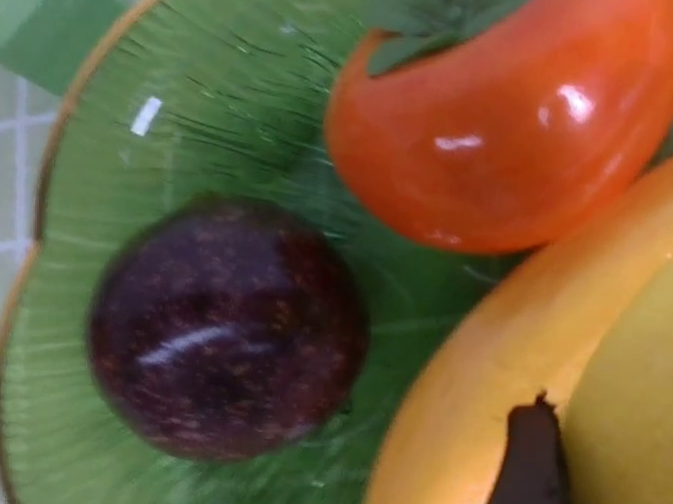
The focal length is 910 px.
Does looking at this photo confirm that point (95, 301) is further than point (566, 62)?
Yes

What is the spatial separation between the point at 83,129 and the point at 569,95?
131mm

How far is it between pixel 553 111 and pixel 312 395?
0.291 feet

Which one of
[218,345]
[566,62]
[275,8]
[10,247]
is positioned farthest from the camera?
[10,247]

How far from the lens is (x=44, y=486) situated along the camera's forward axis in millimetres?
235

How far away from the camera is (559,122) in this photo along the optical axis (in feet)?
0.519

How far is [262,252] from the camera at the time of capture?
0.208 m

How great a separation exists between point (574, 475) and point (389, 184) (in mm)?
90

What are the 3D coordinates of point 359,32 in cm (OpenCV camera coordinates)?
(0.6, -5.8, 24.1)

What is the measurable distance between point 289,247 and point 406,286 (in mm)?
48

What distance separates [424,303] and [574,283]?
7.2 cm

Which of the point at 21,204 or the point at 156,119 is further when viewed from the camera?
the point at 21,204

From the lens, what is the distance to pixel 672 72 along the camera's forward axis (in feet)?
0.528

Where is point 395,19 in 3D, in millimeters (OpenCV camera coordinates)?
(12, -48, 187)

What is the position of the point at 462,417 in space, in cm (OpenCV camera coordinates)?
(2.5, 3.4, 18.2)

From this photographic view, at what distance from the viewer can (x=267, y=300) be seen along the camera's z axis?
0.665 ft

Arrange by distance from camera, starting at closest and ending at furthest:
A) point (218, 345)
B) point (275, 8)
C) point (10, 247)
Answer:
point (218, 345) < point (275, 8) < point (10, 247)

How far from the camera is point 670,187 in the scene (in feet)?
0.574

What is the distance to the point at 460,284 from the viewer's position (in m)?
0.242

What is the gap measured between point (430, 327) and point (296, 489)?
0.056m

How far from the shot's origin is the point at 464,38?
17.1 cm

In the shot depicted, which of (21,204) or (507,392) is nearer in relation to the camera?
(507,392)

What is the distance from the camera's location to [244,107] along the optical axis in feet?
0.811
